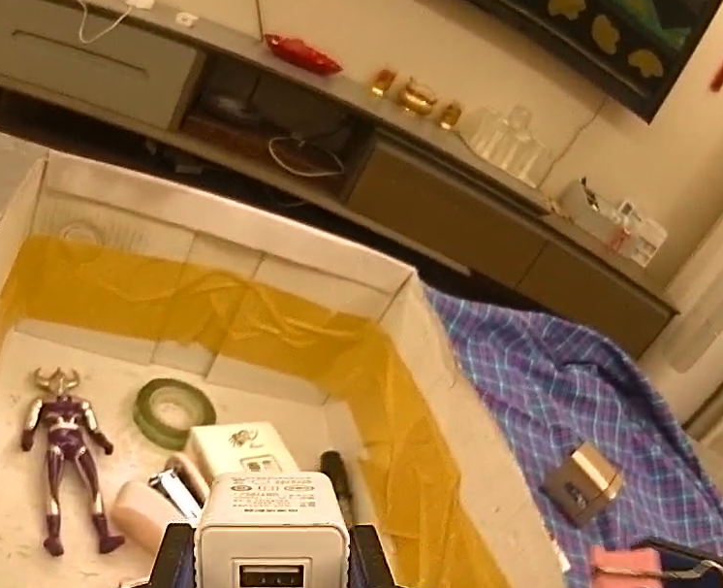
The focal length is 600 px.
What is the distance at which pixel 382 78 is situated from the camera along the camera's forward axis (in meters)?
1.762

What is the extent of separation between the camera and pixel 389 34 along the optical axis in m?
1.699

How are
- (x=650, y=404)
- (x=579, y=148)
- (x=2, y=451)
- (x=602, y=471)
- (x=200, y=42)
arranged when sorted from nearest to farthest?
(x=2, y=451), (x=602, y=471), (x=650, y=404), (x=200, y=42), (x=579, y=148)

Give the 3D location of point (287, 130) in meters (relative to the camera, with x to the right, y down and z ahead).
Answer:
(-0.206, -0.488, 1.726)

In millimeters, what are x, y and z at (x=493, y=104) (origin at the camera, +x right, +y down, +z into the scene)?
(435, -612, 1832)

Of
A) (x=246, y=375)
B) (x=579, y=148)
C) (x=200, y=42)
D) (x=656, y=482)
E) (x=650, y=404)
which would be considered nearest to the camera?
(x=246, y=375)

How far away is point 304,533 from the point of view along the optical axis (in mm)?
105

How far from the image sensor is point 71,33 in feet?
4.240

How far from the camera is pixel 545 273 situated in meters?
1.725

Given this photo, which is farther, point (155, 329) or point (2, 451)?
point (155, 329)

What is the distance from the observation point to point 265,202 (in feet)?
5.765

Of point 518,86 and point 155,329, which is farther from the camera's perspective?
point 518,86

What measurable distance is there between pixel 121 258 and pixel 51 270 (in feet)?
0.134

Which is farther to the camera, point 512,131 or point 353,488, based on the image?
point 512,131

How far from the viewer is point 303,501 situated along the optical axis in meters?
0.114

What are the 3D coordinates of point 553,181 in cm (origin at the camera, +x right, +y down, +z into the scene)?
(66.7, -39.7, 197.6)

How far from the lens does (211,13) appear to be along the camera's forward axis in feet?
5.271

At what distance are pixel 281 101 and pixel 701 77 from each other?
1.466 meters

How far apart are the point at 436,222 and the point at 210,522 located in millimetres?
1558

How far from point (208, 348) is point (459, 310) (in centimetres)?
31.0

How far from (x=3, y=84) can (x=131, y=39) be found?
38.6 centimetres

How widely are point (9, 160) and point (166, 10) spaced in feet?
4.014

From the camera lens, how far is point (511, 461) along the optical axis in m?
0.244
